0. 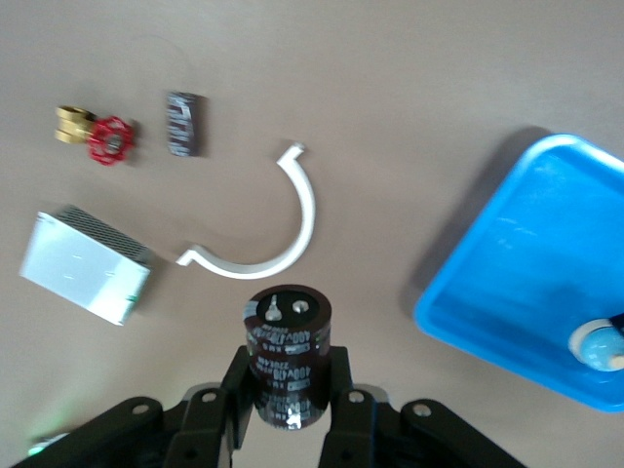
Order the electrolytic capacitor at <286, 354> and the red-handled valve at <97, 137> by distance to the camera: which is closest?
electrolytic capacitor
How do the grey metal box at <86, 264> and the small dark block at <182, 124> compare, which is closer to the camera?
small dark block
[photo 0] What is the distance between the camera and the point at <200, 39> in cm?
37.0
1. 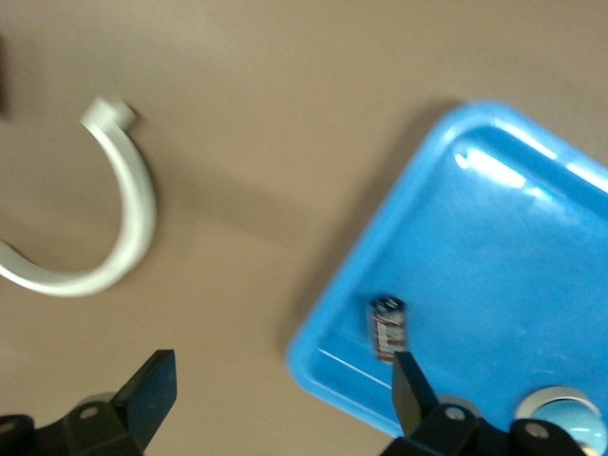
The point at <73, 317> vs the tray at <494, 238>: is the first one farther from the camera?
Yes
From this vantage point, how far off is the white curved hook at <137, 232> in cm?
28.7
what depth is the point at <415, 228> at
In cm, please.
29.0
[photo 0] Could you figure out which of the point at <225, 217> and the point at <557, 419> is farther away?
point at <557, 419>
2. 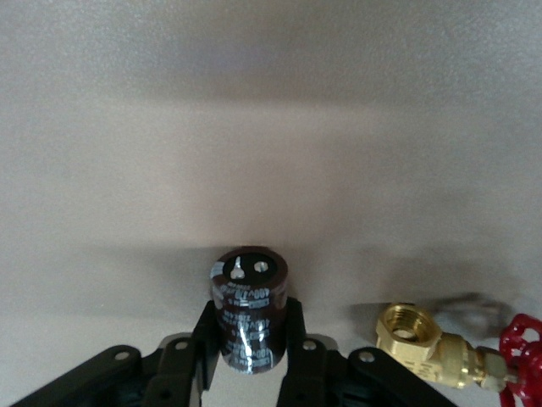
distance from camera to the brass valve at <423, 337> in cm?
14.1
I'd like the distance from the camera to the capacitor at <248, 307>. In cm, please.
12.1
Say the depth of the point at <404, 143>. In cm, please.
12.0
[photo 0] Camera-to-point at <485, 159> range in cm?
40.1
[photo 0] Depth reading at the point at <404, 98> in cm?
38.1
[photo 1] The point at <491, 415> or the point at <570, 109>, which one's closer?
point at <570, 109>
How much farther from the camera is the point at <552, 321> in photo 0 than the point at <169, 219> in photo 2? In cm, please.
33.9
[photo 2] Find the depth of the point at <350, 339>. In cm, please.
16.7
